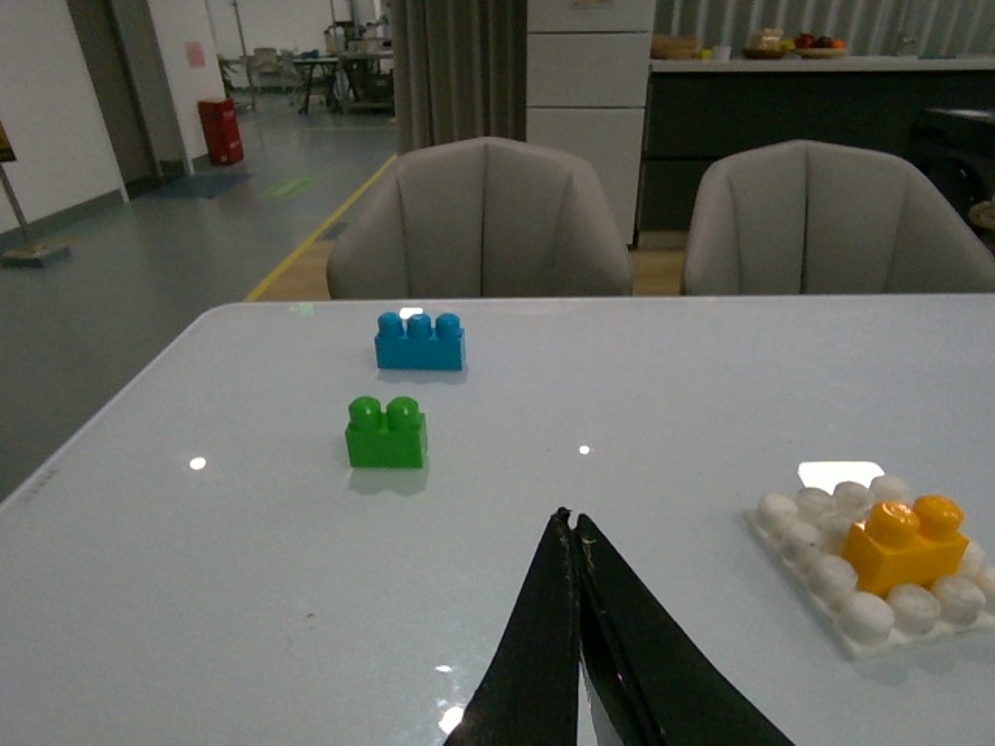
(1) Report the longest visible dimension of the blue three-stud brick at pixel x=415, y=348. Roughly is fine.
Solution: approx. 99 mm
(2) How about the blue three-stud brick at pixel x=415, y=348, does it exceed 26 mm across? True or false?
Solution: true
(3) Length of the straight line joining the yellow block at pixel x=904, y=544 and the blue three-stud brick at pixel x=415, y=348? Roughly is fine.
Solution: approx. 477 mm
(4) camera to the yellow block at pixel x=904, y=544 distance pls
Roughly is fine.
Solution: approx. 380 mm
